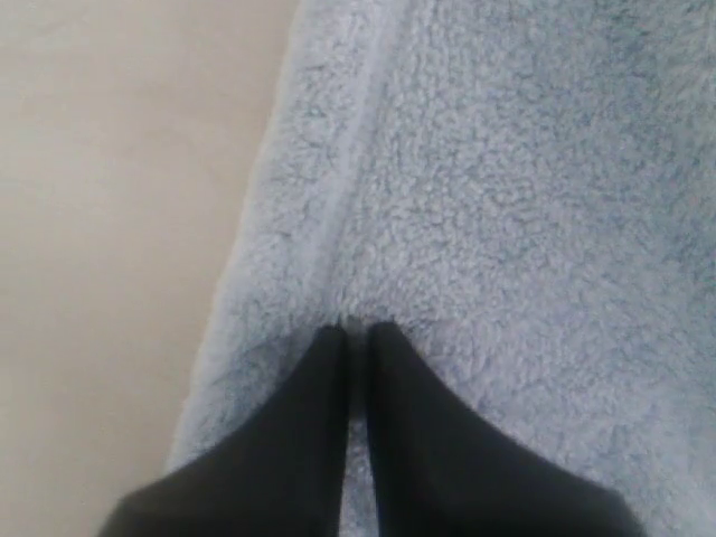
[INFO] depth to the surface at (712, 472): 128 millimeters
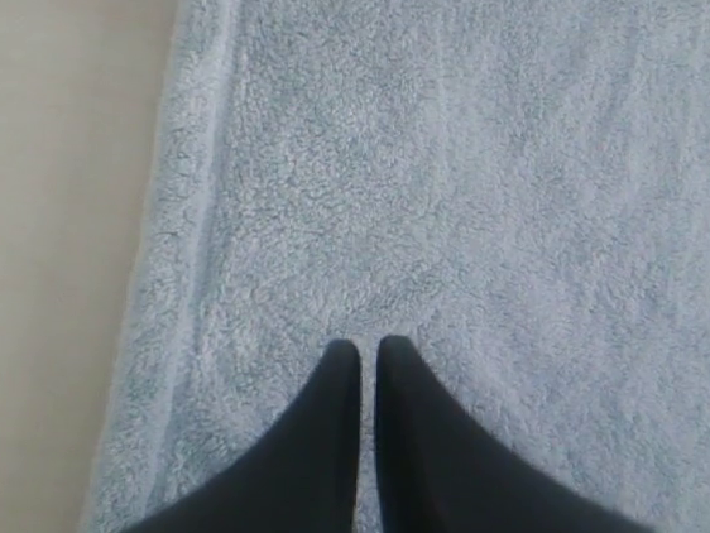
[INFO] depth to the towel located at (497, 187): 241 millimeters
